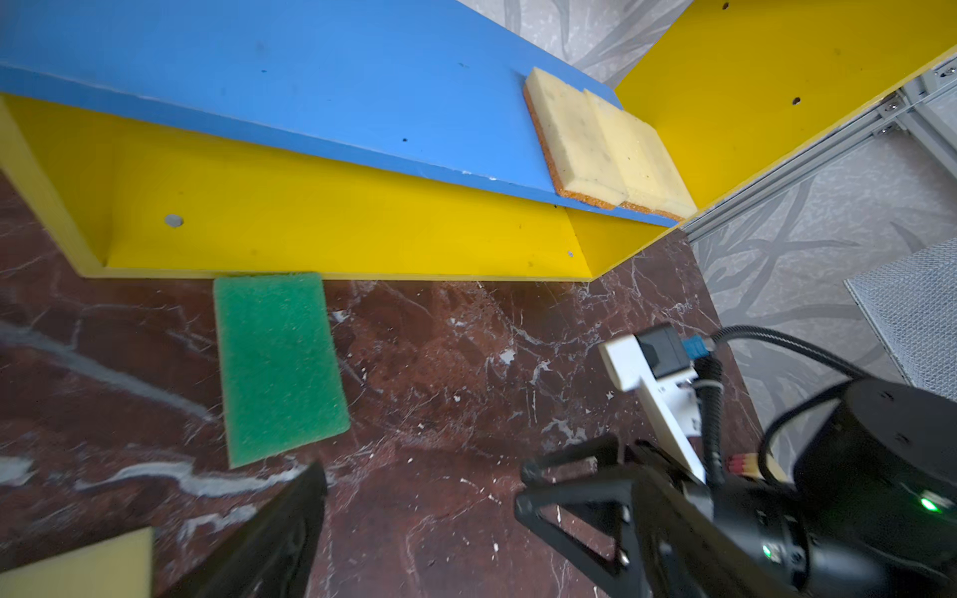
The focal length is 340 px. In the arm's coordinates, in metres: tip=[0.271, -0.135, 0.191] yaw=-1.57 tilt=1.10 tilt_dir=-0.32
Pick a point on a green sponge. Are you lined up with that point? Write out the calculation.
Green sponge: at (284, 397)
Going straight down, the gripper lands at: (328, 507)
Offset right in the picture ≈ -0.045 m
Offset up in the picture ≈ 0.058 m
Picture right, in the arm's axes = (cos(yaw), sin(yaw)) = (cos(-1.57), sin(-1.57)) = (0.001, -1.000)
Picture up, in the arm's axes = (-sin(yaw), cos(yaw)) = (1.000, 0.001)
Move = offset right × picture right + offset up × picture up = -0.045 × (0.001, -1.000) + 0.058 × (1.000, 0.001) = (0.058, 0.045) m
Goal = tip + move = (0.271, -0.135) + (0.058, 0.045) = (0.329, -0.090) m
Distance to move = √(0.058² + 0.045²) = 0.073 m
Lined up (within 0.02 m)? 0.073 ≥ 0.02, so no
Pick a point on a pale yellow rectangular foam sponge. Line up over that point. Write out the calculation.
Pale yellow rectangular foam sponge: at (107, 569)
Going straight down, the gripper lands at: (328, 507)
Offset right in the picture ≈ -0.098 m
Offset up in the picture ≈ -0.025 m
Picture right, in the arm's axes = (cos(yaw), sin(yaw)) = (cos(-1.57), sin(-1.57)) = (0.001, -1.000)
Picture up, in the arm's axes = (-sin(yaw), cos(yaw)) = (1.000, 0.001)
Move = offset right × picture right + offset up × picture up = -0.098 × (0.001, -1.000) + (-0.025) × (1.000, 0.001) = (-0.025, 0.098) m
Goal = tip + move = (0.271, -0.135) + (-0.025, 0.098) = (0.246, -0.037) m
Distance to move = √((-0.025)² + 0.098²) = 0.101 m
Lined up already (within 0.02 m)? 0.101 ≥ 0.02, so no
